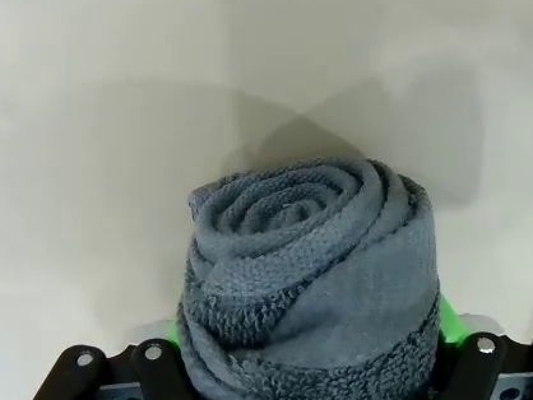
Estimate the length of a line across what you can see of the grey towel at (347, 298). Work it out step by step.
Physical size ≈ 6.0 cm
Endpoints: (182, 298), (438, 298)
Size in the image = 438 - 182 = 256 px
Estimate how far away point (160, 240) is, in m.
0.146
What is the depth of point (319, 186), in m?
0.117
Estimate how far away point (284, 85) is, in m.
0.135
